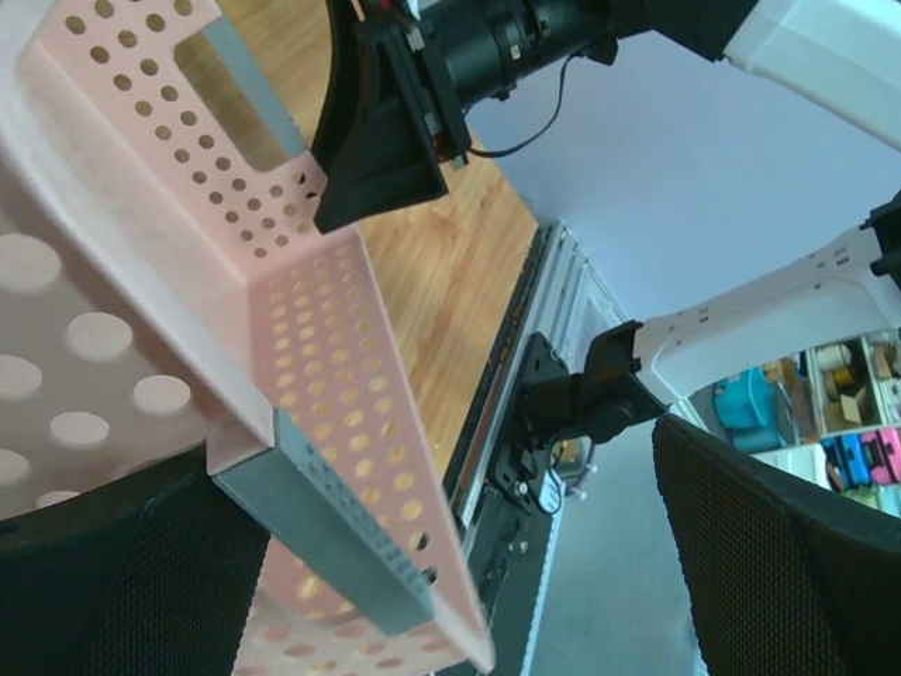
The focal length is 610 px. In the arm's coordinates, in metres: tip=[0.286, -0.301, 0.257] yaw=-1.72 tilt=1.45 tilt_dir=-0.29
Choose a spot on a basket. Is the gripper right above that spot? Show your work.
Basket: pixel (114, 296)
Going straight down, the gripper lands at: (92, 541)
Error right in the picture ≈ -0.084 m (measured in the arm's xy plane; from this camera angle, the point appears right of the landing spot)
Error up in the picture ≈ -0.009 m (measured in the arm's xy plane; from this camera angle, the point appears above the landing spot)
Picture right, in the arm's axes = (cos(yaw), sin(yaw)) = (cos(-1.72), sin(-1.72)) = (-0.149, -0.989)
Picture up, in the arm's axes = (-sin(yaw), cos(yaw)) = (0.989, -0.149)
Move = error right × picture right + error up × picture up = -0.084 × (-0.149, -0.989) + (-0.009) × (0.989, -0.149) = (0.004, 0.084) m
Target = tip + move = (0.286, -0.301) + (0.004, 0.084) = (0.290, -0.217) m
Distance to move = √(0.004² + 0.084²) = 0.084 m
Lined up (within 0.02 m)? 0.084 ≥ 0.02, so no
